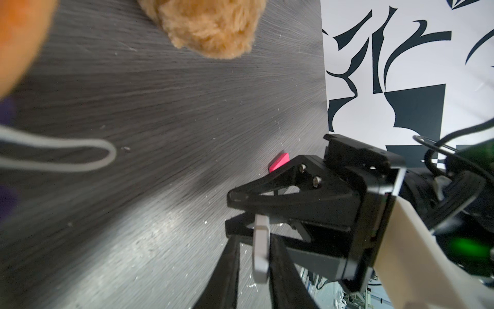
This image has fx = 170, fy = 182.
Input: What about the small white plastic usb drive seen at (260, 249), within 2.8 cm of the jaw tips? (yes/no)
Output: yes
